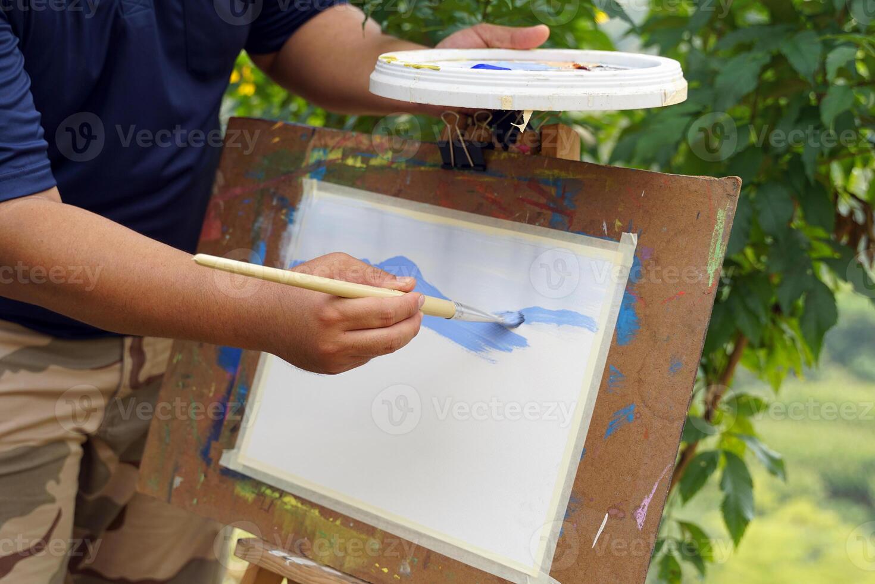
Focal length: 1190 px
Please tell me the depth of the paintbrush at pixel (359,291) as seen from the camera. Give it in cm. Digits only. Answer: 89.2
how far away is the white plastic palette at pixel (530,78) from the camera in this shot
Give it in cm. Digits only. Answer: 91.2
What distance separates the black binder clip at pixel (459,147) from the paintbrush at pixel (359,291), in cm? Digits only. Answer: 22.1
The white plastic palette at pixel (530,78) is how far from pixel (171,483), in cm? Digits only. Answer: 54.8
